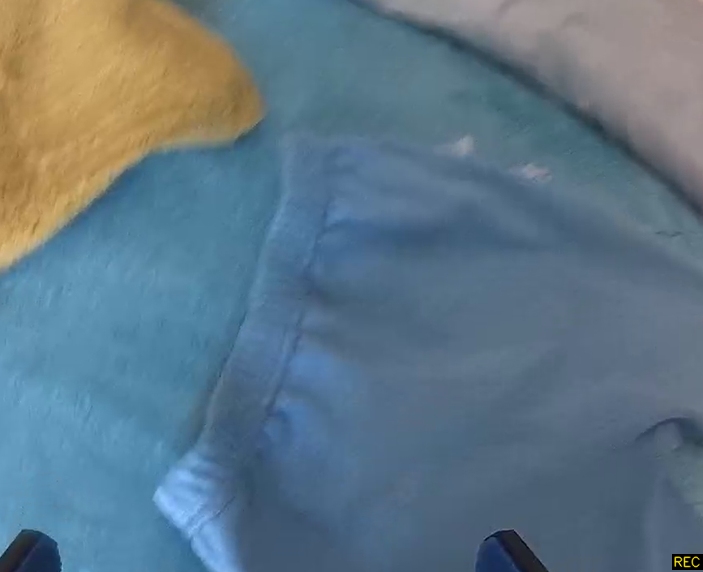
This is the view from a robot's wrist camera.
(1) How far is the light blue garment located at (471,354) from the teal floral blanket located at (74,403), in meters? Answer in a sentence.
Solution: The distance separating the light blue garment located at (471,354) and the teal floral blanket located at (74,403) is roughly 0.201 meters.
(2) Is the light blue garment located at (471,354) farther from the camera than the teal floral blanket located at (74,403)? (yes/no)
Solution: Yes
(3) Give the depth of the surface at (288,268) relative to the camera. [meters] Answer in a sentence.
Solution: The surface at (288,268) lies at roughly 0.251 meters from the camera.
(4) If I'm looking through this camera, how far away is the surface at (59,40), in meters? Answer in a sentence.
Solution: The distance from the camera to the surface at (59,40) is 0.194 meters.
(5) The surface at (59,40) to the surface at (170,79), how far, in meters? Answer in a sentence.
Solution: The distance of the surface at (59,40) from the surface at (170,79) is about 0.062 meters.
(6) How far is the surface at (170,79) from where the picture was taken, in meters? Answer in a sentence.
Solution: From the lens, the surface at (170,79) is about 0.214 meters away.
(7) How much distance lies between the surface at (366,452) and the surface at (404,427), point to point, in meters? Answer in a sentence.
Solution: A string stretched from the surface at (366,452) to the surface at (404,427) would measure 0.023 meters.
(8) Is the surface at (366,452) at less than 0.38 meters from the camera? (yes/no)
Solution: Yes
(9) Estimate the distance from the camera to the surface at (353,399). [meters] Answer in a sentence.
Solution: The surface at (353,399) sits 0.232 meters from the camera.
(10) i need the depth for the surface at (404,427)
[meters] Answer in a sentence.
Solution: In camera coordinates, the surface at (404,427) has a depth of 0.234 meters.
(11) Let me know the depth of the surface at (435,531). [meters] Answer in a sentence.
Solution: In this image, the depth of the surface at (435,531) is roughly 0.215 meters.
